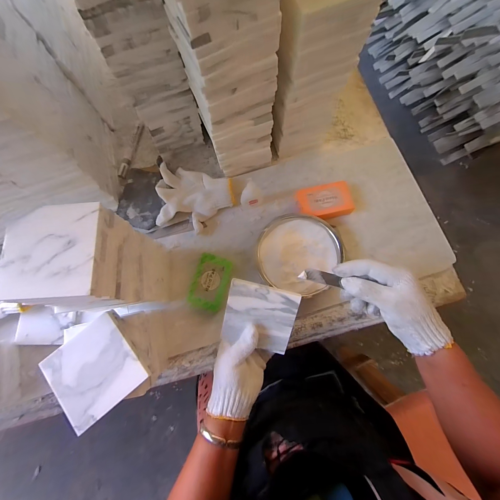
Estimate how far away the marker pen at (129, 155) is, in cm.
54.6
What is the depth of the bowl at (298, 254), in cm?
44.0
